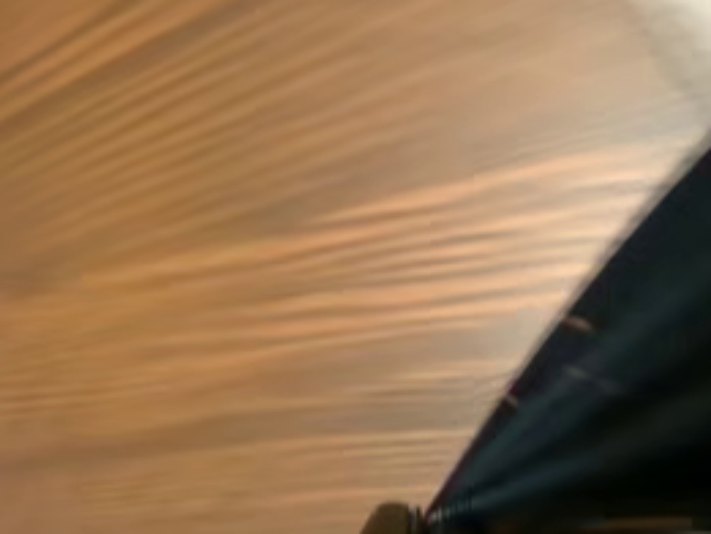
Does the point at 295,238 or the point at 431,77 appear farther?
the point at 295,238

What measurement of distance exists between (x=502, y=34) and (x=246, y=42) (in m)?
0.11

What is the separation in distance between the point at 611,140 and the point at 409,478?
0.491ft

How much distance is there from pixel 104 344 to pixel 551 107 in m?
0.22

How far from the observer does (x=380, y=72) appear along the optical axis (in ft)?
1.15

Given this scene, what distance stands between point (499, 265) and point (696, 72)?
0.10 m

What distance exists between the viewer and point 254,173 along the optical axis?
37.4 centimetres

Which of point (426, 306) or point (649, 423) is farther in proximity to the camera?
point (426, 306)

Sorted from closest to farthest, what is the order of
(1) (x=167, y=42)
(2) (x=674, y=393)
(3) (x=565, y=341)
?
(2) (x=674, y=393)
(3) (x=565, y=341)
(1) (x=167, y=42)

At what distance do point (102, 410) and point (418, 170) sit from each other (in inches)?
7.16

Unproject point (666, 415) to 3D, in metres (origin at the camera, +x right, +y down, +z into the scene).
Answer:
(0.107, 0.051, 0.298)

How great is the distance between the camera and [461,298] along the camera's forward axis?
0.34m

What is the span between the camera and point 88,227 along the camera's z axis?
1.347 ft

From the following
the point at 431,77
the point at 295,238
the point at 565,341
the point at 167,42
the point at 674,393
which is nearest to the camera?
the point at 674,393

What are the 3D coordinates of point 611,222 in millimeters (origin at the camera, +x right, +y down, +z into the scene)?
(93, -16, 313)

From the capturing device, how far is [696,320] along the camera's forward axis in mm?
292

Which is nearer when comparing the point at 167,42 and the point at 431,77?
the point at 431,77

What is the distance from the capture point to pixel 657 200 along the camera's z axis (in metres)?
0.30

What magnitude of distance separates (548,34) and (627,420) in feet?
0.47

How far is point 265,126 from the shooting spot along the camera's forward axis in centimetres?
37.2

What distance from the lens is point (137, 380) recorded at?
15.73 inches

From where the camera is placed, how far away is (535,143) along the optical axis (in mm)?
324

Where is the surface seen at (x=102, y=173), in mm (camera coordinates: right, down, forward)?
(-113, -43, 408)
